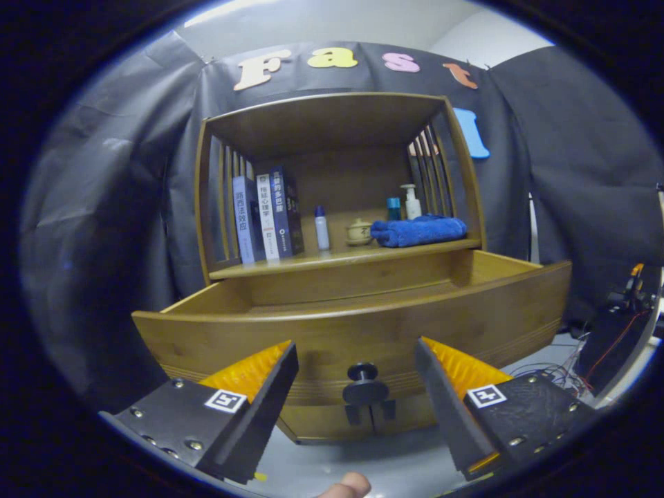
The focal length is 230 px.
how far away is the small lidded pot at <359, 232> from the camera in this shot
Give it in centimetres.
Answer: Estimated at 61.0 cm.
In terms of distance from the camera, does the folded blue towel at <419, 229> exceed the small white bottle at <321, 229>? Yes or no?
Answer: No.
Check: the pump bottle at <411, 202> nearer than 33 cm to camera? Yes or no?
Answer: No.
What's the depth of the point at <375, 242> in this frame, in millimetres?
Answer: 623 mm, roughly.
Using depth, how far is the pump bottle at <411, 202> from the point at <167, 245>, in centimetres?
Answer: Around 83.6 cm, point to point.
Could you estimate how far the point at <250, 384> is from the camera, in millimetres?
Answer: The point at <250, 384> sits about 84 mm away.
